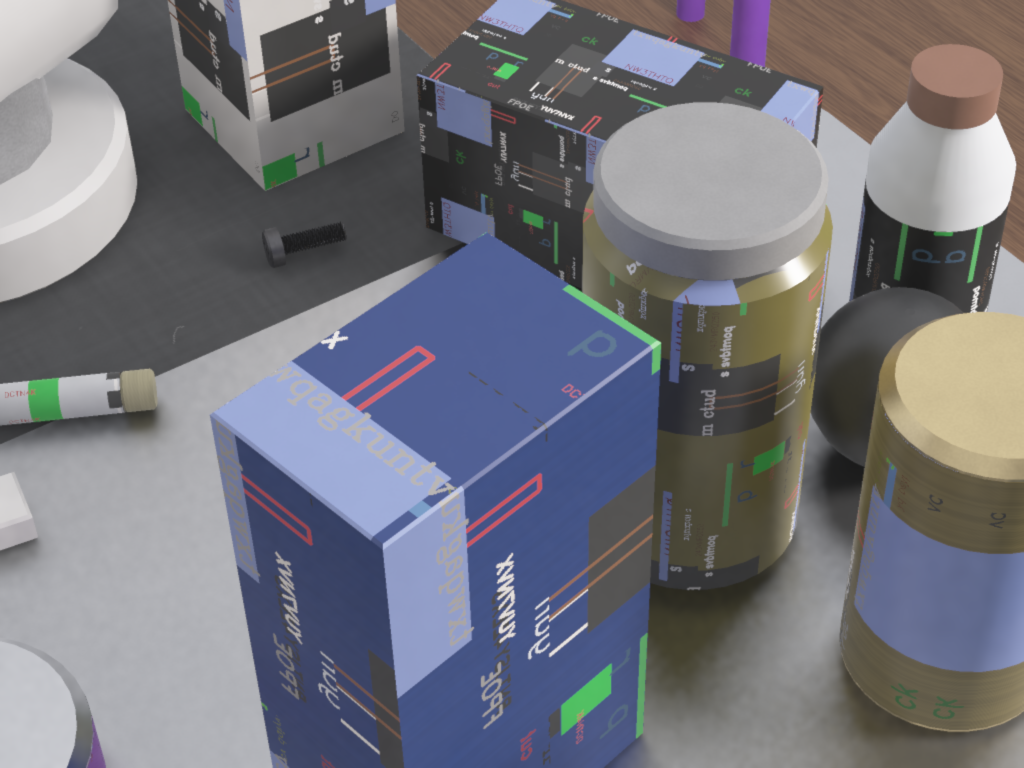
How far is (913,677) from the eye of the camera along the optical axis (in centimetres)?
59.8

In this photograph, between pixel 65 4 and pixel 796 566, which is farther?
pixel 65 4

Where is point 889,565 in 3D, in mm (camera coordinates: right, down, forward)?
(110, 53, 576)

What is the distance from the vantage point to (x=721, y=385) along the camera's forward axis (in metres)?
0.58

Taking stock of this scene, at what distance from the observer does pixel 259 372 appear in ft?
2.41

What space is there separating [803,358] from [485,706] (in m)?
0.15

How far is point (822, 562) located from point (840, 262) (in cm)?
15.4

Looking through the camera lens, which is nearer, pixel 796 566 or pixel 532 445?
pixel 532 445

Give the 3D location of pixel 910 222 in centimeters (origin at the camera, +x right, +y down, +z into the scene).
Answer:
(13.6, -5.5, 67.6)

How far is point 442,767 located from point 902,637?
5.91 inches

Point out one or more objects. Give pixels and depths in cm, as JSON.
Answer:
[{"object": "box", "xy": [451, 526], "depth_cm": 46.9}, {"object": "jar", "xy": [725, 317], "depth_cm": 56.4}]

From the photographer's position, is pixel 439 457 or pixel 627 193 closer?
pixel 439 457

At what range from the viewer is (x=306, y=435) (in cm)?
47.7

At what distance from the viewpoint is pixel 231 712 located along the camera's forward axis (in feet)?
2.05

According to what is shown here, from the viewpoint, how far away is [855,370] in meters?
0.66

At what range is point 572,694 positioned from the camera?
1.852 ft

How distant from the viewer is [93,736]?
22.95 inches

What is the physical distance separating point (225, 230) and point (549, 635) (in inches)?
12.39
